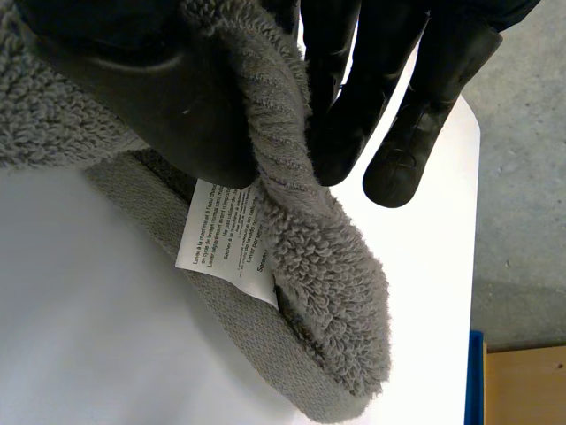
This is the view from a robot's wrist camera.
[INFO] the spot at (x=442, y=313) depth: 28 centimeters
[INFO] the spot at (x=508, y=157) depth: 61 centimeters
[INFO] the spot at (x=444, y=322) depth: 28 centimeters
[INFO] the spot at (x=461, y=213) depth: 38 centimeters
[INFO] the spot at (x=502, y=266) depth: 75 centimeters
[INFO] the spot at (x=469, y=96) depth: 58 centimeters
